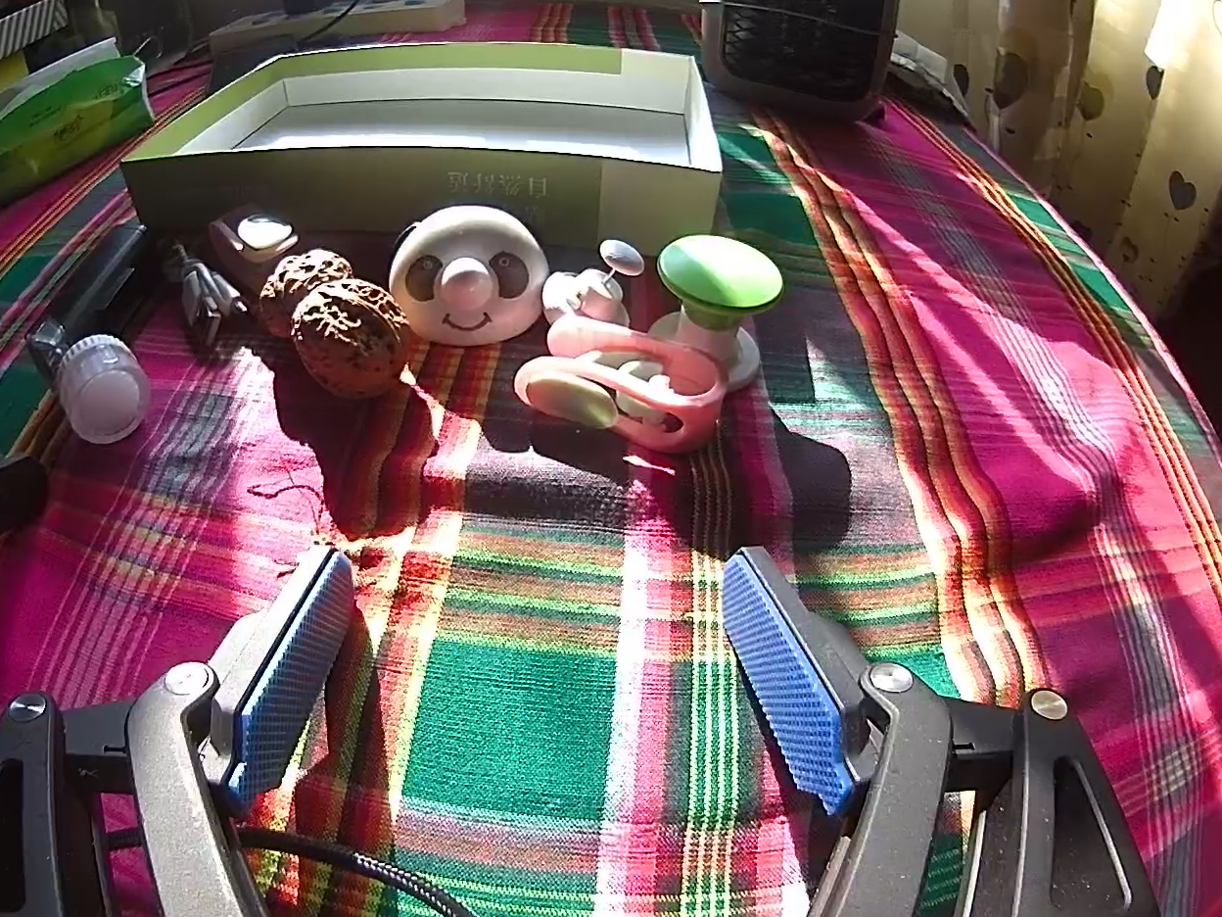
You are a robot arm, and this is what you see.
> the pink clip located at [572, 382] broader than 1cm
yes
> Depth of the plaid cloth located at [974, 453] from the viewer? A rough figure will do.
Around 14cm.
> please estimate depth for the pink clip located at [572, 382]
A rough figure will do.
It's about 14cm away.
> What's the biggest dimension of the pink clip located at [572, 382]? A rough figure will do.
About 4cm, I think.
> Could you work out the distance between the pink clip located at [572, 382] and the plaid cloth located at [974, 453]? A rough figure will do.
Looks like 12cm.
